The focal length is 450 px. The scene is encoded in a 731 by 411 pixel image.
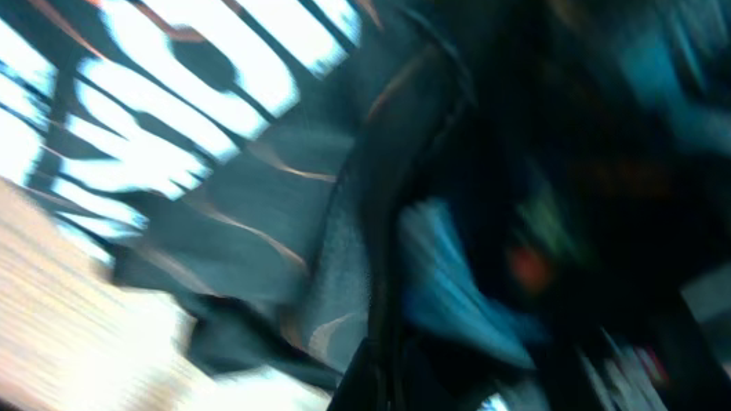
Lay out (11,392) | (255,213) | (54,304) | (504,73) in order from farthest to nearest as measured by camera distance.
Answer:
1. (11,392)
2. (54,304)
3. (255,213)
4. (504,73)

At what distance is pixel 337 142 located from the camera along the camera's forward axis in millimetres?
121

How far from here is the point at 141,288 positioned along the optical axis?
164 mm

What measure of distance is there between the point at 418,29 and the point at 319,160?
0.04 meters

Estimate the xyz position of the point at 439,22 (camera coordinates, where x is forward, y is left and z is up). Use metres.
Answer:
(0.102, -0.017, 0.042)

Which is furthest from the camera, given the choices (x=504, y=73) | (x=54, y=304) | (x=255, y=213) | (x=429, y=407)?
(x=54, y=304)

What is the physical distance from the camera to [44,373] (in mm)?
208

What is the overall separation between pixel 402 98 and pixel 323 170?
0.100ft

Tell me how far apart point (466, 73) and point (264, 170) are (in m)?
0.06

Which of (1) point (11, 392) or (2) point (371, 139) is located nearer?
(2) point (371, 139)

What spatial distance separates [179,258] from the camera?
0.488 feet

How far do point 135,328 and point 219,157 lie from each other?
0.305ft

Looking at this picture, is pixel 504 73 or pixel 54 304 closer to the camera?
pixel 504 73

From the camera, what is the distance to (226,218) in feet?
0.46

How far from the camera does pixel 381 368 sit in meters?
0.08

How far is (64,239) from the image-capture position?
164 millimetres

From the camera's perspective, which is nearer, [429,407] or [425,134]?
[429,407]

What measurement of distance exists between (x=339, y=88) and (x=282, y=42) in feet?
0.06

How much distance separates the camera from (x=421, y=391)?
0.07 meters

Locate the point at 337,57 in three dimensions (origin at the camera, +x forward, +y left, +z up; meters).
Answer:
(0.109, 0.007, 0.036)

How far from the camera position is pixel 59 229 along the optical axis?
6.39 inches

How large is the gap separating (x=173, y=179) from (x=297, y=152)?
0.04 metres

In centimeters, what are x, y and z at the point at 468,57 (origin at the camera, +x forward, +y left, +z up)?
(10.5, -2.4, 3.5)
